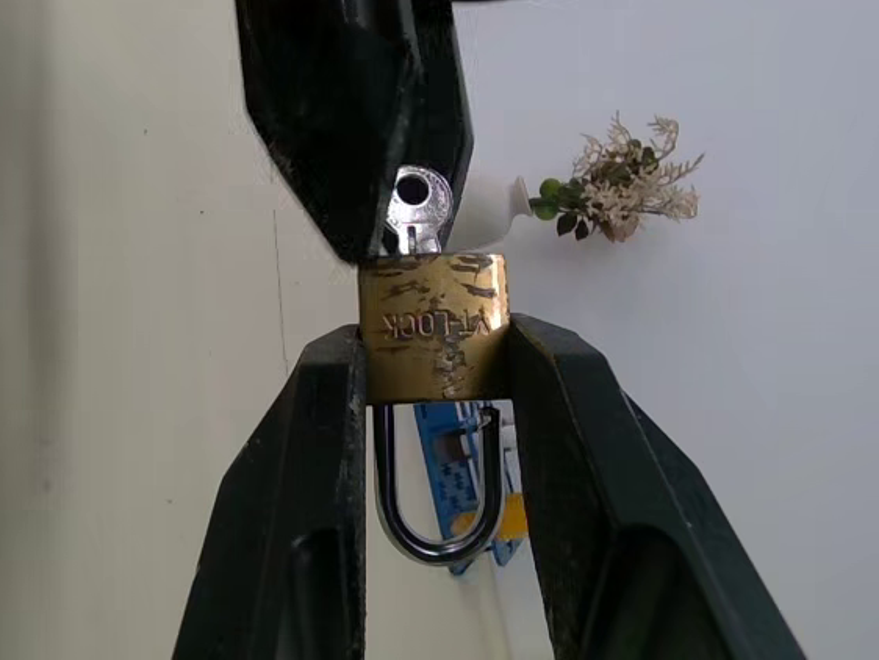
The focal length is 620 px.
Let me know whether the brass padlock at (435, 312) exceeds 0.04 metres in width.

no

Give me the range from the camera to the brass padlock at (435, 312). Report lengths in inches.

3.7 inches

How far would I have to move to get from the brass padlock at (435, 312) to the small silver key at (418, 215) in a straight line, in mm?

18 millimetres

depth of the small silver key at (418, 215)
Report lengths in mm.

103 millimetres

